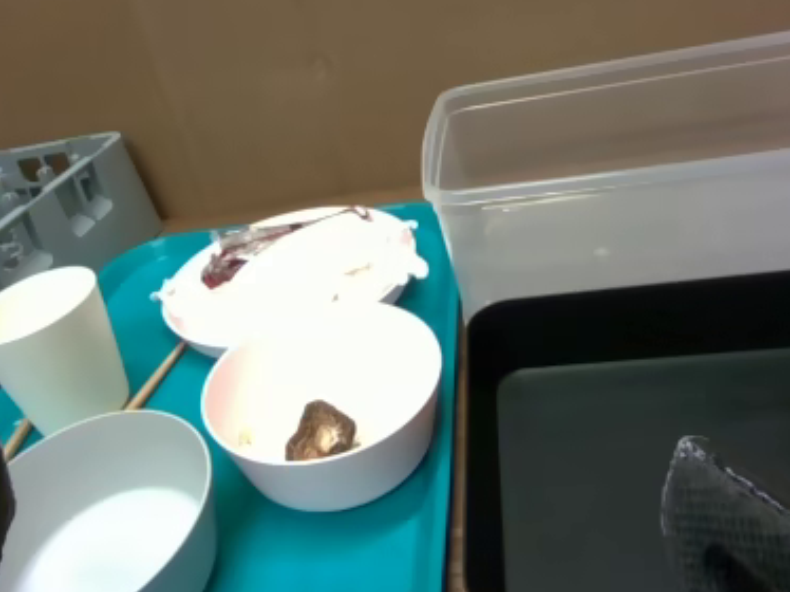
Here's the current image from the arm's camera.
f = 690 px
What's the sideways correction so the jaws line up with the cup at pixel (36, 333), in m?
Something like 0.159 m left.
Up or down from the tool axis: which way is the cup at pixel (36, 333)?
It's down.
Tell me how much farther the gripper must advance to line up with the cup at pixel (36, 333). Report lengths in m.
0.232 m more.
